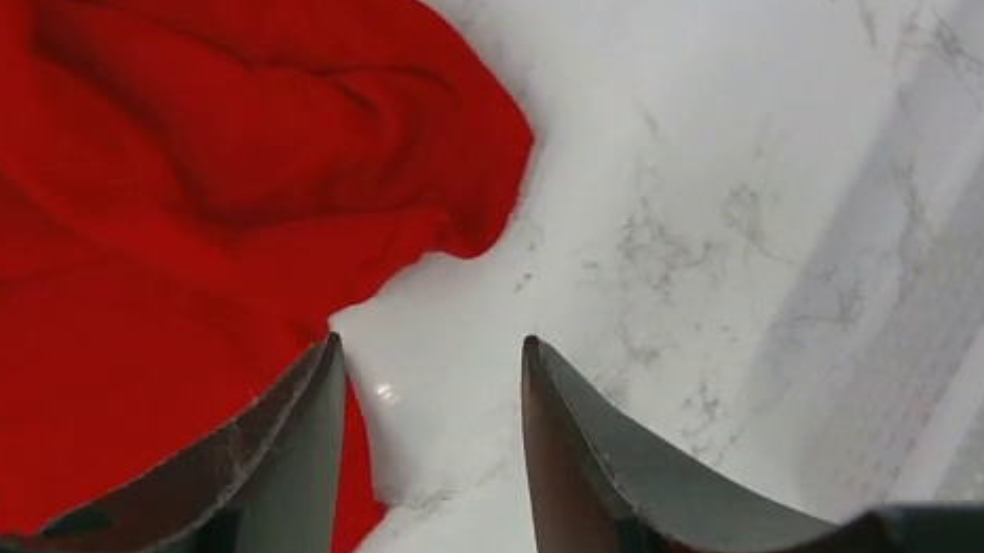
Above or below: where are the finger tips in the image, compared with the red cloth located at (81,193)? The finger tips appear below the red cloth located at (81,193) in the image.
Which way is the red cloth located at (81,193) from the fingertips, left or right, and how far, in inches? With respect to the gripper tips, the lateral displacement of the red cloth located at (81,193) is 5 inches left.
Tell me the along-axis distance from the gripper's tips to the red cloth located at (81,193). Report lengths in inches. The remaining forward travel before the fingers are even with the red cloth located at (81,193) is 4 inches.
